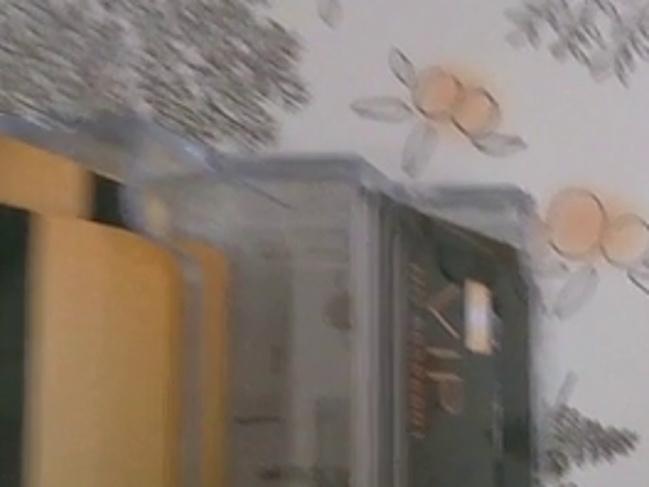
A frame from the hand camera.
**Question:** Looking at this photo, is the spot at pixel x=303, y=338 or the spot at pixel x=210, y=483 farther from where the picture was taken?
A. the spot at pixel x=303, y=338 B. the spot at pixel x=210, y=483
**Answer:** A

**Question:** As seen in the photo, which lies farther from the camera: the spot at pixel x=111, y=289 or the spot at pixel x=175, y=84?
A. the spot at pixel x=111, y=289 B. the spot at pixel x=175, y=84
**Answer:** B

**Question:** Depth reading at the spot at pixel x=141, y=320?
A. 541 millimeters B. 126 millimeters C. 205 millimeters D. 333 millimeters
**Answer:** B

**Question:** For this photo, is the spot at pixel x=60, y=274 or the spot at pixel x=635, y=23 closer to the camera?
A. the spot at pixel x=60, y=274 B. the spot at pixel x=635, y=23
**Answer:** A

